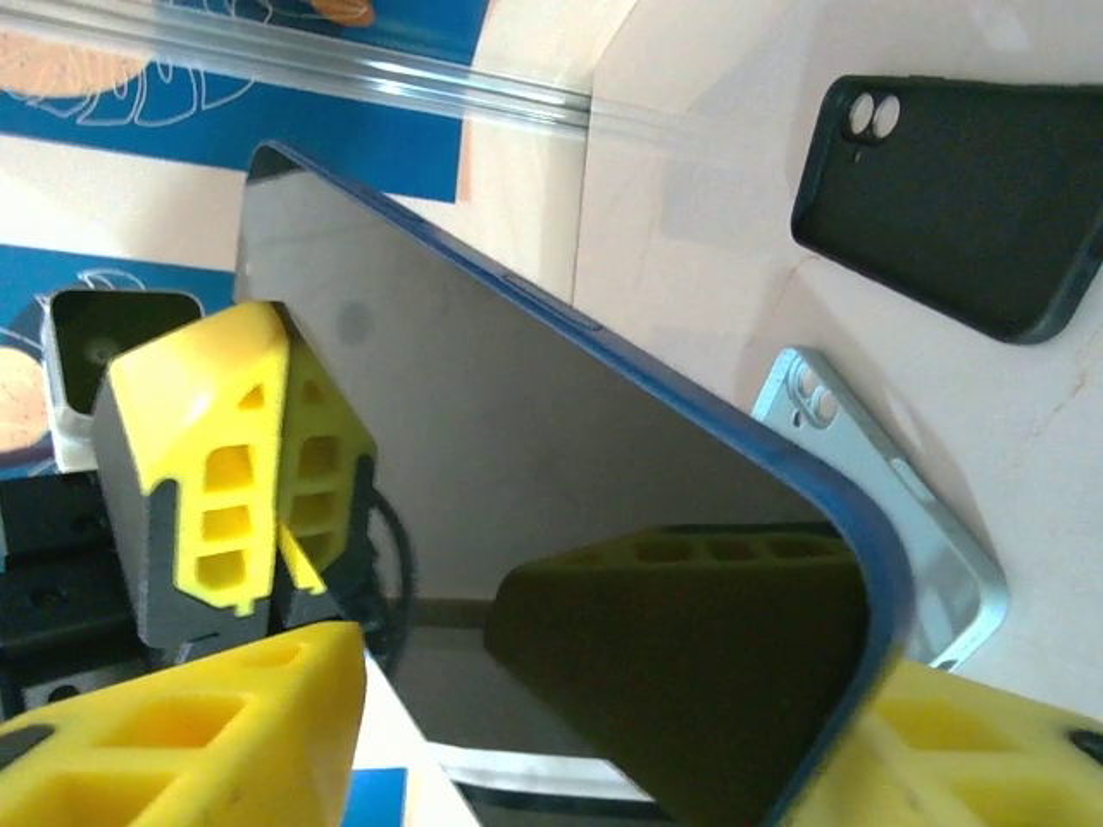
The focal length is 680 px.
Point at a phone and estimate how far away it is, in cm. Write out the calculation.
Location: (955, 190)
Edges: (943, 312), (955, 81)
Span in the image = √((955 - 943)² + (312 - 81)²) = 231 px
Physical span ≈ 8.4 cm
Distance from the camera = focal length × physical span / span in the image = 680 × 8.4 / 231 = 24.7 cm
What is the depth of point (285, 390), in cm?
13.6
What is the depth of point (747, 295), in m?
0.378
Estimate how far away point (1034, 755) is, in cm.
6.0
